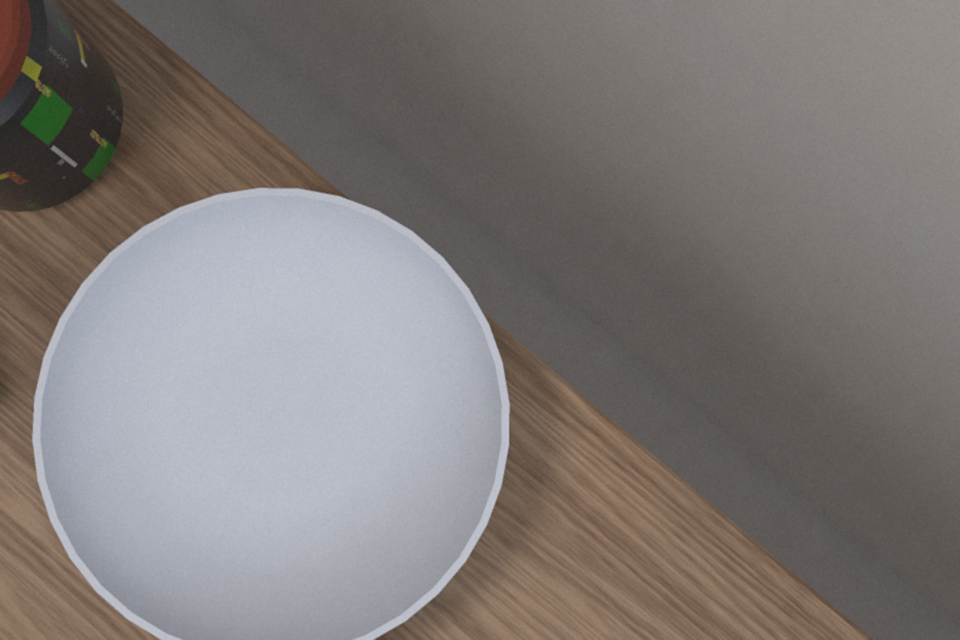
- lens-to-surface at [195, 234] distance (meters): 0.51
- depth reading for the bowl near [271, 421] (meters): 0.53
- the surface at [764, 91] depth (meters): 0.56
